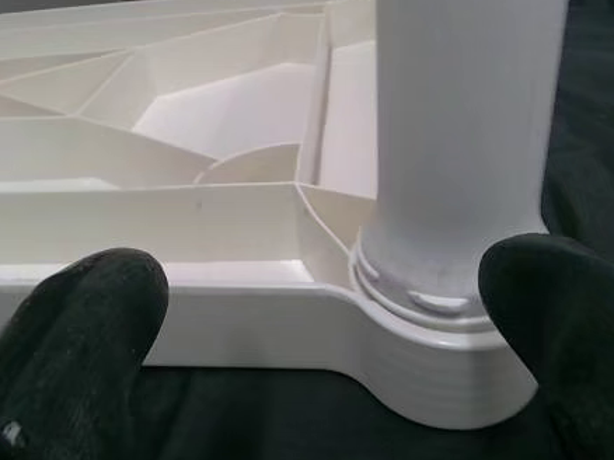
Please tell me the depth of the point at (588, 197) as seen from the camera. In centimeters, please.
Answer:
about 23.0 cm
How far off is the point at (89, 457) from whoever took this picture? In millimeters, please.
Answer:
about 65 mm
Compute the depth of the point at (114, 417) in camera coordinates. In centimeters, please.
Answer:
about 7.1 cm
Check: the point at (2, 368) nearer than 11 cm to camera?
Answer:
yep
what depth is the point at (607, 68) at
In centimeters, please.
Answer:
about 36.1 cm
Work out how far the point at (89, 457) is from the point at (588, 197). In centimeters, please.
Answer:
about 21.8 cm
